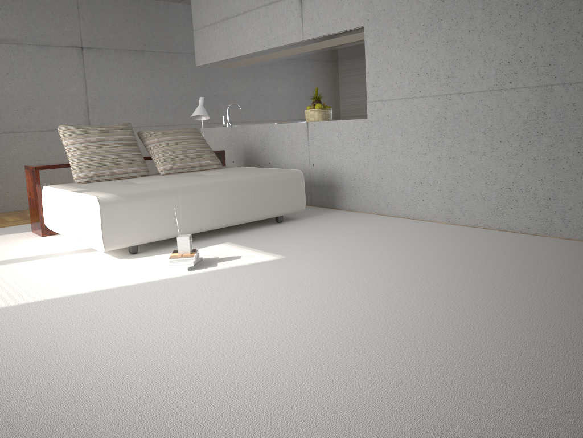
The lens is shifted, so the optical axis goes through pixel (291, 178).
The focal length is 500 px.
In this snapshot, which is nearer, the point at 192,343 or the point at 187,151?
the point at 192,343

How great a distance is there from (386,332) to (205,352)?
33.2 inches

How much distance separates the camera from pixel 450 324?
2.41 m

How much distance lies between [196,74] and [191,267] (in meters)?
5.85

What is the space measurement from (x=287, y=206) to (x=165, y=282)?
1.98 metres

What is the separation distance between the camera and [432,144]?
4724 mm

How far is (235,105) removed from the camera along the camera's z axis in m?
9.39

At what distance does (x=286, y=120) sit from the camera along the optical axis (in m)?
10.2

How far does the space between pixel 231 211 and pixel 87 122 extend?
13.5 ft

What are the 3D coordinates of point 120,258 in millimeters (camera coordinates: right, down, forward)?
(-1375, 639, 4058)

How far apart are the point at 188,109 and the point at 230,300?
6.31m

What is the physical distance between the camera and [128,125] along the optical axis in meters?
5.64

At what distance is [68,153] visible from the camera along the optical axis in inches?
202

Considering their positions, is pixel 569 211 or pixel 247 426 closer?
pixel 247 426

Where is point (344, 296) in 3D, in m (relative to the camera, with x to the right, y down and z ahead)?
(0.30, 0.67, 2.88)

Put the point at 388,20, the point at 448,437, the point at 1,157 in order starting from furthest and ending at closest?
the point at 1,157, the point at 388,20, the point at 448,437

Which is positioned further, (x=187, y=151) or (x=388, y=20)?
(x=187, y=151)

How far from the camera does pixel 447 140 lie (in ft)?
15.1

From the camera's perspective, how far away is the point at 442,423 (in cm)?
164

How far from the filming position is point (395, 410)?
67.9 inches

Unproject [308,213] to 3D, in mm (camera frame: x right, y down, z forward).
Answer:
(188, 385, 5648)

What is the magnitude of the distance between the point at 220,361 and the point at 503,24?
11.4 ft

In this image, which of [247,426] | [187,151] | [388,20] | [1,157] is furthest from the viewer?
[1,157]
